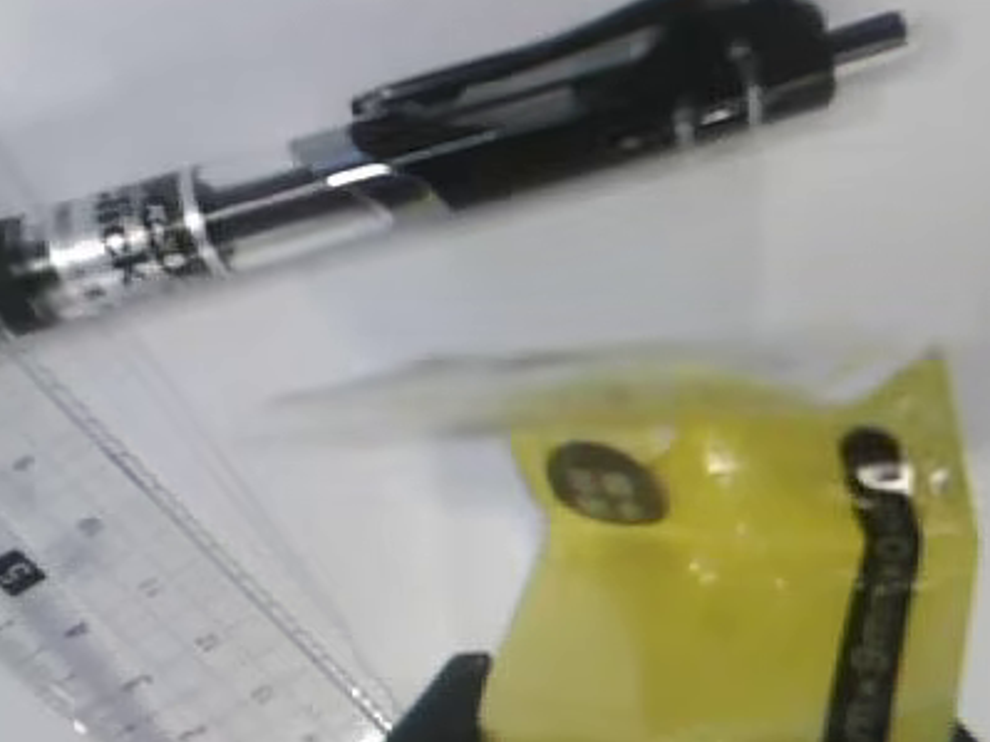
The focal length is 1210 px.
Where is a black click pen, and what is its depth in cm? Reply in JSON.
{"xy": [710, 58], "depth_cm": 12.3}
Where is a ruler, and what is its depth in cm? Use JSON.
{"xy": [21, 517], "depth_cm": 13.7}
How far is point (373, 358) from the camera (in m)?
0.14
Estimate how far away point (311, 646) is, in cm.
15.3
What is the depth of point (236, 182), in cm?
12.5
